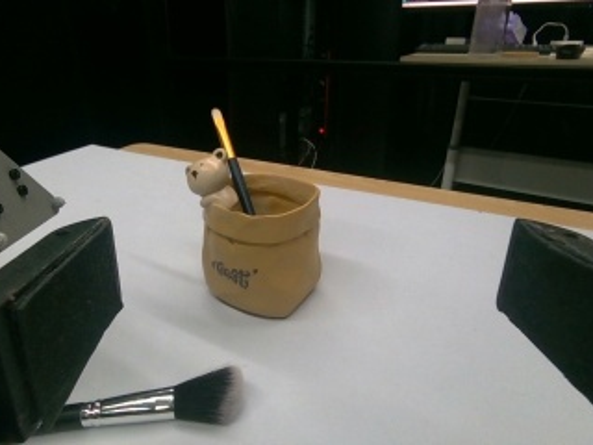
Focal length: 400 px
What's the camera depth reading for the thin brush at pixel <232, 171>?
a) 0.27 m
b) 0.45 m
a
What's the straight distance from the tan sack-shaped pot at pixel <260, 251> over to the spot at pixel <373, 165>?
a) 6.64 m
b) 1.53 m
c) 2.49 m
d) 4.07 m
b
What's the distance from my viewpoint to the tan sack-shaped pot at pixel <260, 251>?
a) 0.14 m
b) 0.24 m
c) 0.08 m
b
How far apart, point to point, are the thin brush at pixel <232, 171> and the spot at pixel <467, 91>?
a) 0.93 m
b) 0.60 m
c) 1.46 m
c
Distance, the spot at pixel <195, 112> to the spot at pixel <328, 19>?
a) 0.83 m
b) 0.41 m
a
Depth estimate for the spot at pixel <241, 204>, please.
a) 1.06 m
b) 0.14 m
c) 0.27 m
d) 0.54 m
c
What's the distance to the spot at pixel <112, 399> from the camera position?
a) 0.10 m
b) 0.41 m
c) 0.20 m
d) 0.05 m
c
